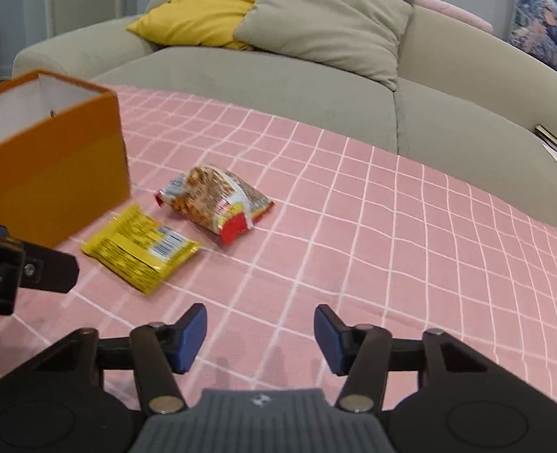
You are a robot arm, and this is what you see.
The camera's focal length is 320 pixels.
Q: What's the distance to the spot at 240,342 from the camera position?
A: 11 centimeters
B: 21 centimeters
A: B
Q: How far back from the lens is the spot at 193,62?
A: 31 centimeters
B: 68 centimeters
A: B
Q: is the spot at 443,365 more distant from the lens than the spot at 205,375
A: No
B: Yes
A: A
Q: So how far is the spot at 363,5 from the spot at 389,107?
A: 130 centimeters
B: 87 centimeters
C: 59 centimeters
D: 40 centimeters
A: D
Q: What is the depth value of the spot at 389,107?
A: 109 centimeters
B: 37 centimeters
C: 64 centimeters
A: C
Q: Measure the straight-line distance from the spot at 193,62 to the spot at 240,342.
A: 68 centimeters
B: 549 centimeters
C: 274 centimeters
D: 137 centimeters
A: A
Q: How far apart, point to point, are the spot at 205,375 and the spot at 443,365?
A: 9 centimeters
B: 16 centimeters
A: B
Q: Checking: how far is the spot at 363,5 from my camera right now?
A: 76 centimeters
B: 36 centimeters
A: A
